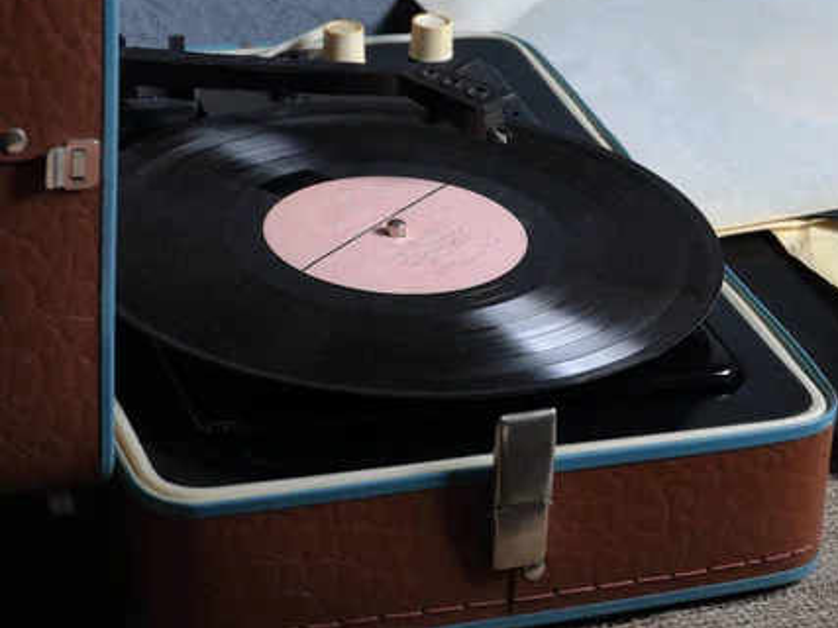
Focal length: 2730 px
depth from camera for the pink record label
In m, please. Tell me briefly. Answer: Somewhere near 1.052 meters.
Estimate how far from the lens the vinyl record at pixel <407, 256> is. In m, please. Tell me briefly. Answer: I'd estimate 1.037 meters.
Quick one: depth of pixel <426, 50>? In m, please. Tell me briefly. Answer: Approximately 1.254 meters.
